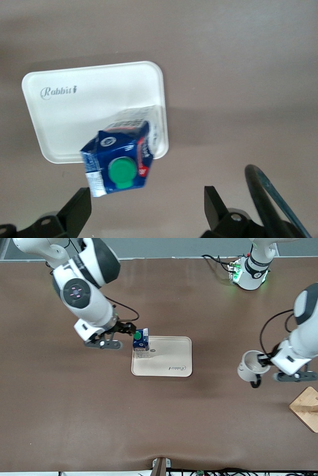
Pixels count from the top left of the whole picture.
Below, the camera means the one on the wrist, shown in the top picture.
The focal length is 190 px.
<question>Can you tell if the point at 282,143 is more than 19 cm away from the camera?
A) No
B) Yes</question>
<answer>B</answer>
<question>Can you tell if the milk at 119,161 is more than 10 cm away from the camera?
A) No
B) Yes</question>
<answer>B</answer>
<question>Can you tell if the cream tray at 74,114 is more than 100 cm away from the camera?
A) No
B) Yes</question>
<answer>A</answer>
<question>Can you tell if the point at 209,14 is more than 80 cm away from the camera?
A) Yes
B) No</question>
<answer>B</answer>
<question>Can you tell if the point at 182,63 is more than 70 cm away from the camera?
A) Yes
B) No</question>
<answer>B</answer>
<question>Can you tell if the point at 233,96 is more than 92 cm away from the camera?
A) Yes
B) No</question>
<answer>B</answer>
